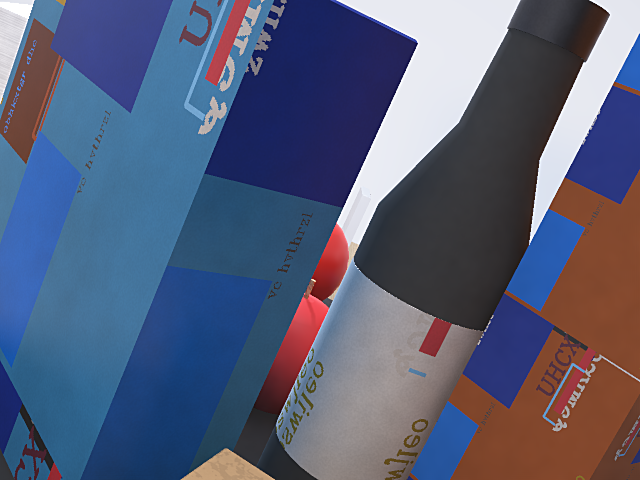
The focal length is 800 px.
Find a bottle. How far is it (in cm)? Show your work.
Location: (433, 265)
Opposite edges: (375, 211), (510, 279)
Size in pixels = √((510 - 375)² + (279 - 211)²) = 151 px
Physical size ≈ 5.4 cm
Depth = focal length × physical size / size in pixels = 800 × 5.4 / 151 = 28.6 cm
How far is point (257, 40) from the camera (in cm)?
21.8
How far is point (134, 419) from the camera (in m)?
0.254
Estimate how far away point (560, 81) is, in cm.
27.1
